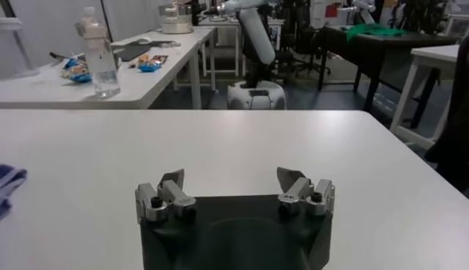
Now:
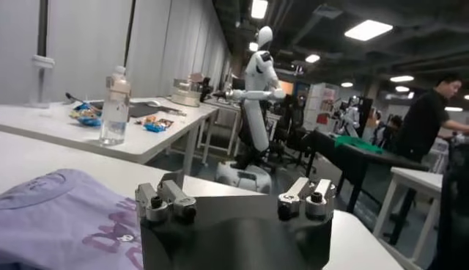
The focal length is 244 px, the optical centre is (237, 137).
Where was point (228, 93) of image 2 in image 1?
[219, 7]
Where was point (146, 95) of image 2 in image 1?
[135, 33]
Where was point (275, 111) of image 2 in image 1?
[277, 16]
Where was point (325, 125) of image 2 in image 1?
[336, 18]
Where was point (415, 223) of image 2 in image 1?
[438, 102]
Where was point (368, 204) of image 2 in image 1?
[388, 93]
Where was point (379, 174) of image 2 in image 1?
[398, 59]
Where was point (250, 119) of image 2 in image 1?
[251, 32]
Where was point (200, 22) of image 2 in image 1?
out of view
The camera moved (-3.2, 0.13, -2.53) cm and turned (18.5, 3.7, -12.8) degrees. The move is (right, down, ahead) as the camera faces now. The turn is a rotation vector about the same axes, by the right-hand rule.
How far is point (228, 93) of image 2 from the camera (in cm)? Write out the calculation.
In image 1: (219, 7)
Lens distortion: small
Without the rotation = (219, 7) rotated by (-18.5, -3.7, 12.8) degrees = (224, 93)
Parallax in x = 224 - 228 = -4 px, too small to triangulate
Depth by eye ≈ 201.5 cm
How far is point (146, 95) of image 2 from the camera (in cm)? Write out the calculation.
In image 1: (135, 33)
Lens distortion: small
Without the rotation = (135, 33) rotated by (-18.5, -3.7, 12.8) degrees = (142, 96)
Parallax in x = 142 - 146 = -4 px, too small to triangulate
Depth by eye ≈ 384.2 cm
